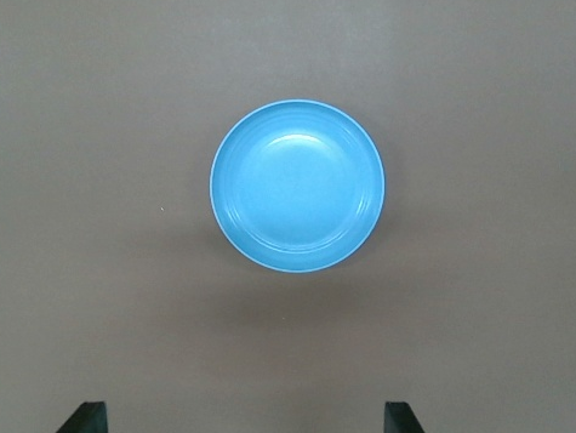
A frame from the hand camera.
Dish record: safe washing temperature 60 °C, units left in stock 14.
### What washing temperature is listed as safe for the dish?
The listed safe washing temperature is 60 °C.

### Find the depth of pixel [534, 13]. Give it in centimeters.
51.5 cm

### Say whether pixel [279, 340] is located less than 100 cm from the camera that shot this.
Yes

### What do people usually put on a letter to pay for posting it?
A postage stamp

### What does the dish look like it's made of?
It looks like it is made of smooth, shiny plastic.

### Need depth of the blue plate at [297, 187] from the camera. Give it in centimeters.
55.2 cm

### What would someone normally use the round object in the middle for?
It is normally used for serving or holding food.

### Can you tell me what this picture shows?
A round blue plate sits on a plain grey-brown surface, with two dark gripper tips showing at the bottom edge.

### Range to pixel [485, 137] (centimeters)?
54.4 cm

